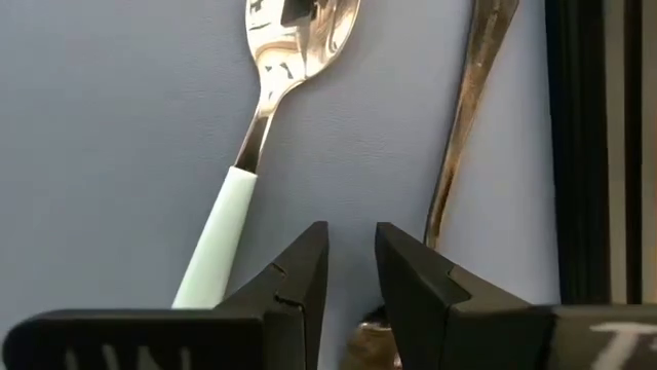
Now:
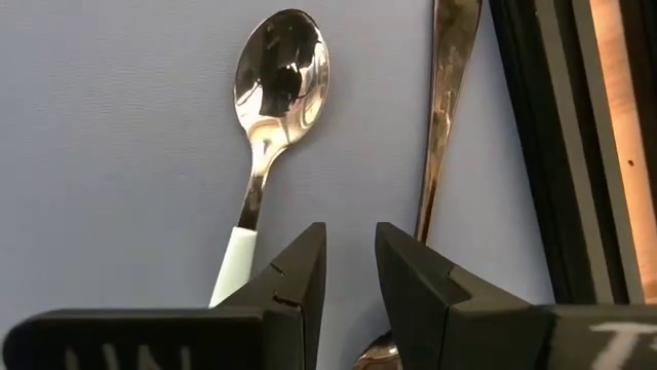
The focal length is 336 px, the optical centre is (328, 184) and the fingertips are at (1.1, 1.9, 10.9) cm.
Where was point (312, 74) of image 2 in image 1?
out of view
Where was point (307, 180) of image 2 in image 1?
[320, 129]
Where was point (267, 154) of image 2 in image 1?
[277, 90]
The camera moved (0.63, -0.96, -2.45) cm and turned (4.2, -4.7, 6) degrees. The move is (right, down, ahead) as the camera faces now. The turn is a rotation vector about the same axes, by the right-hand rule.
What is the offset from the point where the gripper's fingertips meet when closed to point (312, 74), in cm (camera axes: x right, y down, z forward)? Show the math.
Match in image 1: out of view, so can't triangulate
Estimated depth ≈ 10.5 cm
Right of the camera = (x − centre x) × depth ÷ focal length = (312 − 328) × 10.5 ÷ 336 = -0.5 cm
Down from the camera = (y − centre y) × depth ÷ focal length = (74 − 184) × 10.5 ÷ 336 = -3.4 cm
Offset = (right, down, depth) − fingertips = (-0.5, -3.4, 10.5) − (1.1, 1.9, 10.9) = (-1.6, -5.3, -0.4) cm
Between the fingers? no
